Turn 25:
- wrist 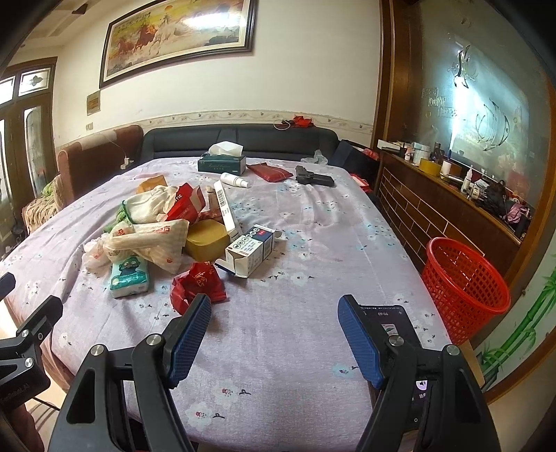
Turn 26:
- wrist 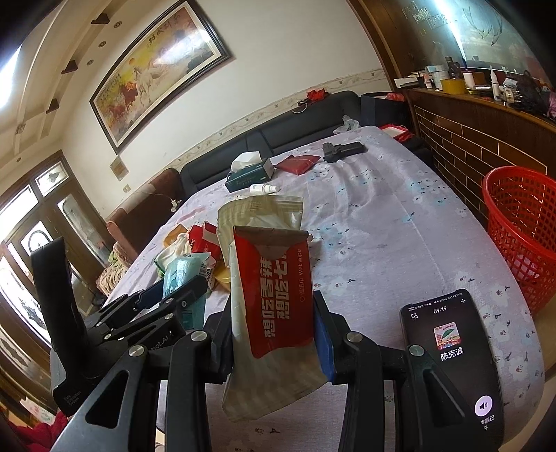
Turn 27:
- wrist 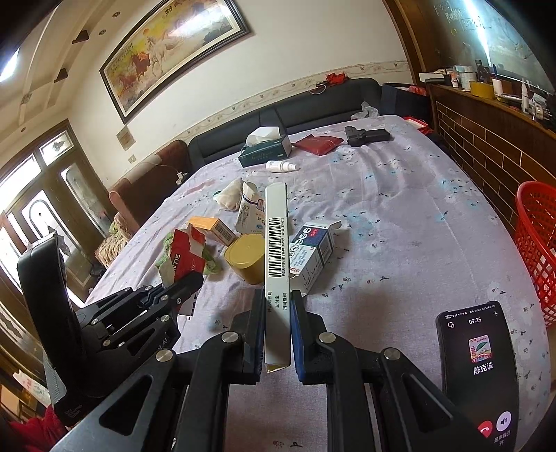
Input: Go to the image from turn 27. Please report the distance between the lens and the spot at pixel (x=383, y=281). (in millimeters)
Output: The z-distance from the camera to the spot at pixel (x=383, y=281) is 194 mm.
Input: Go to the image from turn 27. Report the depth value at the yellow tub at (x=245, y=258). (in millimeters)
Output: In camera coordinates, the yellow tub at (x=245, y=258) has a depth of 258 mm.
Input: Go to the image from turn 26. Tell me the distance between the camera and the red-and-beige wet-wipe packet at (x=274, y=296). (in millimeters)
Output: The image puts the red-and-beige wet-wipe packet at (x=274, y=296) at a depth of 96 mm.
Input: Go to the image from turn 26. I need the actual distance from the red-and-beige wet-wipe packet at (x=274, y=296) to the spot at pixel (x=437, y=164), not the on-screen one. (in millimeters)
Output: The 3D distance between the red-and-beige wet-wipe packet at (x=274, y=296) and the spot at pixel (x=437, y=164) comes to 1187 mm.
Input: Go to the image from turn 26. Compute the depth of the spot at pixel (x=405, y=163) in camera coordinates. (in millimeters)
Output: The estimated depth of the spot at pixel (x=405, y=163) from the camera is 350 mm.
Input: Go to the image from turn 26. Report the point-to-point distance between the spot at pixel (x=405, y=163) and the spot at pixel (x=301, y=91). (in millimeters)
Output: Between the spot at pixel (x=405, y=163) and the spot at pixel (x=301, y=91), the distance is 1545 mm.
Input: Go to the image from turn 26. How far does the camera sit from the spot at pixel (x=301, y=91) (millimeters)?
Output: The spot at pixel (x=301, y=91) appears at a camera distance of 1455 mm.
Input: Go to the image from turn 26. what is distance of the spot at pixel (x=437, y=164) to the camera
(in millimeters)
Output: The z-distance from the camera to the spot at pixel (x=437, y=164) is 815 mm.
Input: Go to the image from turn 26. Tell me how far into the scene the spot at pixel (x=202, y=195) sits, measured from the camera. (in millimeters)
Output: The spot at pixel (x=202, y=195) is at a depth of 848 mm.
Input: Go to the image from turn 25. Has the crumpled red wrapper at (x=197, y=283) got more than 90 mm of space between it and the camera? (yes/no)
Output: yes
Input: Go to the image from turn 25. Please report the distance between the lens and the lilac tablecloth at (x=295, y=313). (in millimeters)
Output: The lilac tablecloth at (x=295, y=313) has a depth from the camera of 231 mm.
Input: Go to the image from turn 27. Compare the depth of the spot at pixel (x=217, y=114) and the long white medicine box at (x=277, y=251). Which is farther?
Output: Comparing how far the spot at pixel (x=217, y=114) and the long white medicine box at (x=277, y=251) are from the camera, the farther is the spot at pixel (x=217, y=114).
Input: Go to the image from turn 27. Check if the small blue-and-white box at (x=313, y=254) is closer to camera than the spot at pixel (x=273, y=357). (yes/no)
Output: no
